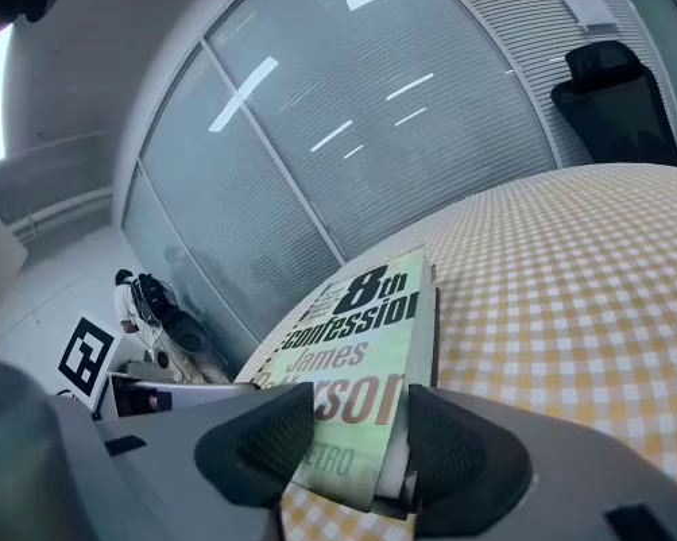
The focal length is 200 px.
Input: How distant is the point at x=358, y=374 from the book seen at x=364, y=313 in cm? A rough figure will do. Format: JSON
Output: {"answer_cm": 5}
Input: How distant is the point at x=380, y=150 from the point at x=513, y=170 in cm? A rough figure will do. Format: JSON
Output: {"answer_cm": 55}
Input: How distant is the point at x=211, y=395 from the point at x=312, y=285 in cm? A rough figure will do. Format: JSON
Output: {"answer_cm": 106}
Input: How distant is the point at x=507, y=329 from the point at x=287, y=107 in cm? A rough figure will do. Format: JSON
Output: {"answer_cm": 112}
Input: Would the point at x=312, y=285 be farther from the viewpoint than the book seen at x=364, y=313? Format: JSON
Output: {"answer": true}
